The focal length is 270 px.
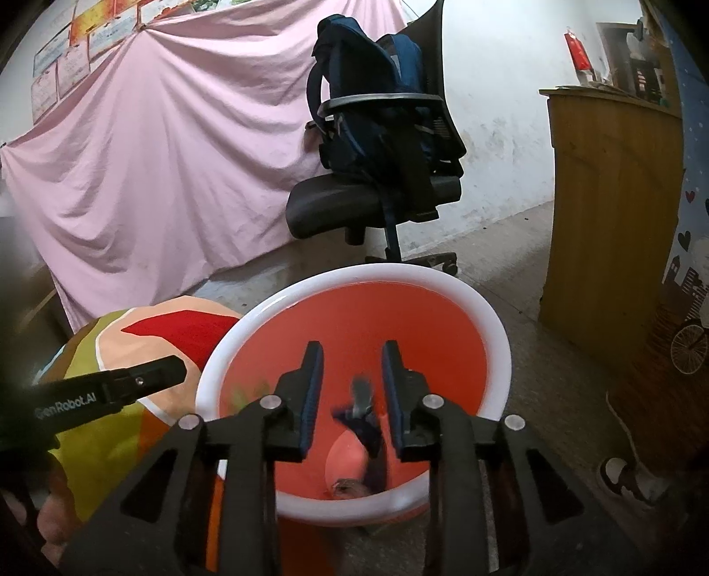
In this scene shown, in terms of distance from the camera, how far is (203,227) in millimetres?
917

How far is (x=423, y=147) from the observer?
50.3 cm

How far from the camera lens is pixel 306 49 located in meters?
0.73

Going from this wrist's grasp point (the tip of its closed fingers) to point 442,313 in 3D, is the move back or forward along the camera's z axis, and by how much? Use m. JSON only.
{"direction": "forward", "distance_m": 0.134}

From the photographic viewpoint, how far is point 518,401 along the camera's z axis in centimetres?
58.6

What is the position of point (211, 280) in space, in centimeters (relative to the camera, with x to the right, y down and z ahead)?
(-57.8, -0.8, 102.9)

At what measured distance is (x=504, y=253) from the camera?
45.79 inches

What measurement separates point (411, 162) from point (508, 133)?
1275mm

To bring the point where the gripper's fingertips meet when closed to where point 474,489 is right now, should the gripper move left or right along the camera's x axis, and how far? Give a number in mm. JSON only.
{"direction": "right", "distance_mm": 26}

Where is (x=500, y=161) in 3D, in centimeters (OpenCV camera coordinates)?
(85.9, -69.3, 127.5)

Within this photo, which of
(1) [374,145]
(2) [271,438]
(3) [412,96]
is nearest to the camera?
(2) [271,438]

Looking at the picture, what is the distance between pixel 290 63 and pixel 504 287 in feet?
3.93

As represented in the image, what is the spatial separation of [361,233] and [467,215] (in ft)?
2.83

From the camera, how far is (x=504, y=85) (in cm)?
107.2

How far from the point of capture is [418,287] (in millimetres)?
285

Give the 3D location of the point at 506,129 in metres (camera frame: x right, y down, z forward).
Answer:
(0.909, -0.885, 1.202)

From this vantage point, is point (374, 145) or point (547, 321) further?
point (547, 321)

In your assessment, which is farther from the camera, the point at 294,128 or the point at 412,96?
the point at 294,128

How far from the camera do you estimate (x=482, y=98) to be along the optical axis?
3.528 ft

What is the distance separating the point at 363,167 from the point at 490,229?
3.759ft

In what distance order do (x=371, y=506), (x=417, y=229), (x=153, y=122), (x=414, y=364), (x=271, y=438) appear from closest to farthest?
(x=271, y=438), (x=371, y=506), (x=414, y=364), (x=153, y=122), (x=417, y=229)

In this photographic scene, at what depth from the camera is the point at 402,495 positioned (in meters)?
0.11

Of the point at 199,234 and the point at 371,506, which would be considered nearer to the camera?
the point at 371,506

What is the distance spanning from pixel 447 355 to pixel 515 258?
3.599 ft

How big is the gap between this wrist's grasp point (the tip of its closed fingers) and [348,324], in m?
0.21

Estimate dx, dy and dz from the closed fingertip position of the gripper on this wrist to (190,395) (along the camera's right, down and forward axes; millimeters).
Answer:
(-144, 66, 69)

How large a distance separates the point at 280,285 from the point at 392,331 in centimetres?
89.9
